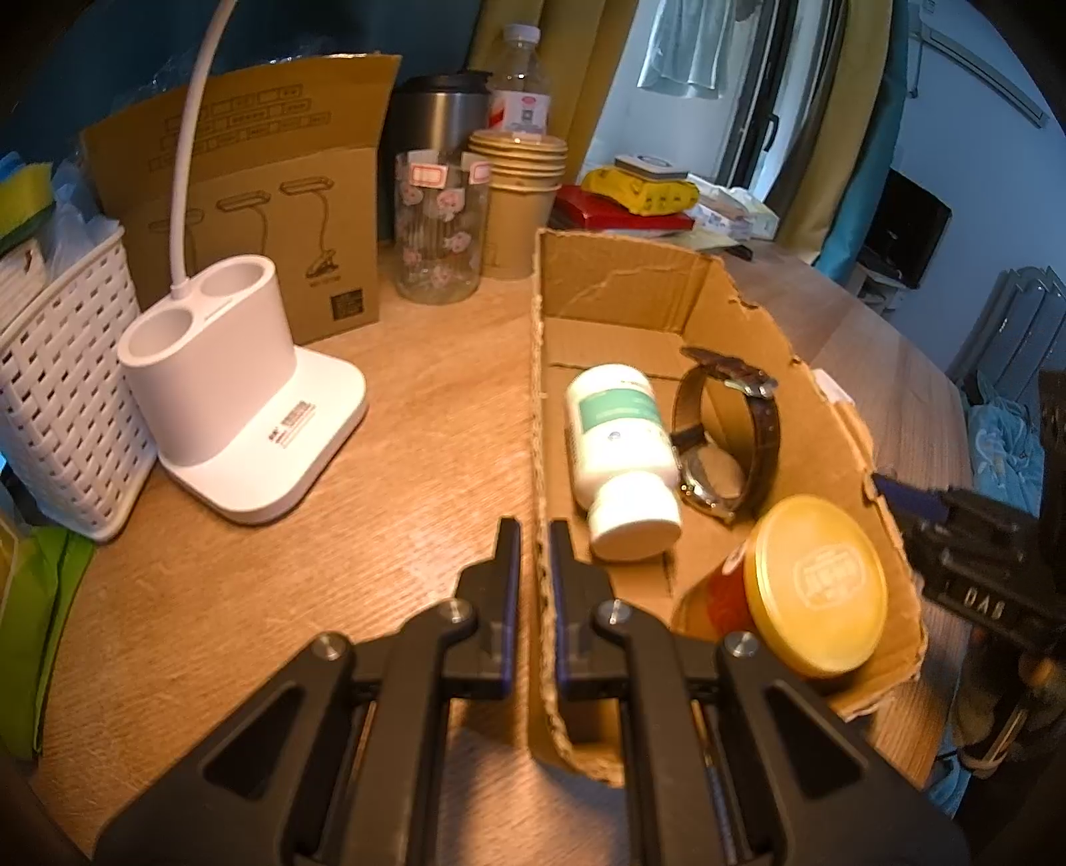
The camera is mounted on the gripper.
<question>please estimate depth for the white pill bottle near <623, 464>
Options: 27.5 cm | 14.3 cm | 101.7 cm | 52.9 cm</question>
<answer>14.3 cm</answer>
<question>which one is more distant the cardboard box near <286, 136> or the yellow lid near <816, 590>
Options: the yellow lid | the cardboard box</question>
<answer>the cardboard box</answer>
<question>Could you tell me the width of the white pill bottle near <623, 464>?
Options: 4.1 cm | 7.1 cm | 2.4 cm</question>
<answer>4.1 cm</answer>
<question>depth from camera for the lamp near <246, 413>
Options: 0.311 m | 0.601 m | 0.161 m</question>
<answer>0.161 m</answer>
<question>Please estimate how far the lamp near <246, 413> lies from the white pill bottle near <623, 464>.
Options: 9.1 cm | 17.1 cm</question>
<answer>17.1 cm</answer>
